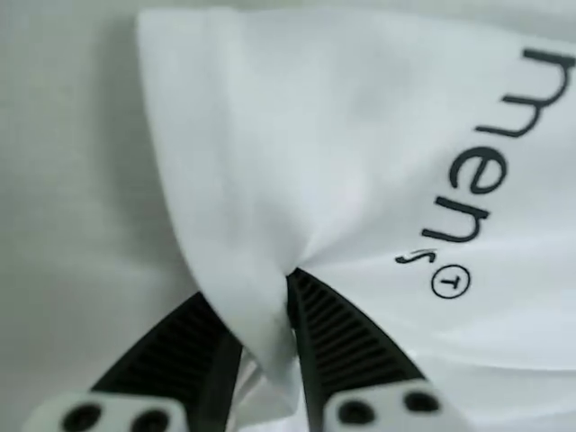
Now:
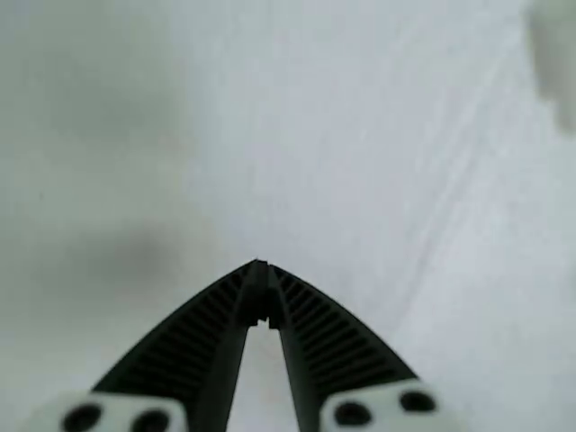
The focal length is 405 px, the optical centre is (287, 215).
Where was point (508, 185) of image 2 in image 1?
hidden
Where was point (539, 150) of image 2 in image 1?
hidden
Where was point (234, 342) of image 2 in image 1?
on the gripper
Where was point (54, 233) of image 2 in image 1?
out of view
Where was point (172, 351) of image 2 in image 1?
on the gripper
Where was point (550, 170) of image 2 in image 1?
hidden
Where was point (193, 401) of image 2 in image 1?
on the gripper
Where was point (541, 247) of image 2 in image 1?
hidden
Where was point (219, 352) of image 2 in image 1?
on the gripper
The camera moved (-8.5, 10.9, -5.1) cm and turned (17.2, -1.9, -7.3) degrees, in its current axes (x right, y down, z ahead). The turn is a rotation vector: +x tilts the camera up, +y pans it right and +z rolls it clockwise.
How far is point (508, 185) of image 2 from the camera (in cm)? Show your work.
In image 1: hidden, so can't triangulate
Estimated depth ≈ 16.6 cm
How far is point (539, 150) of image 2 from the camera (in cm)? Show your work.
In image 1: hidden, so can't triangulate
Estimated depth ≈ 16.1 cm
